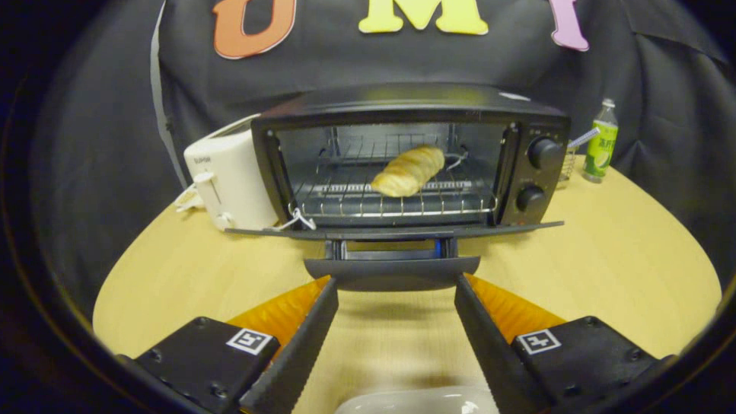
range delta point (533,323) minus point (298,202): -0.23 m
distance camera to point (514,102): 0.21 m
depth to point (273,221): 0.36 m
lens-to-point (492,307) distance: 0.10 m
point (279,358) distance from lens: 0.07 m
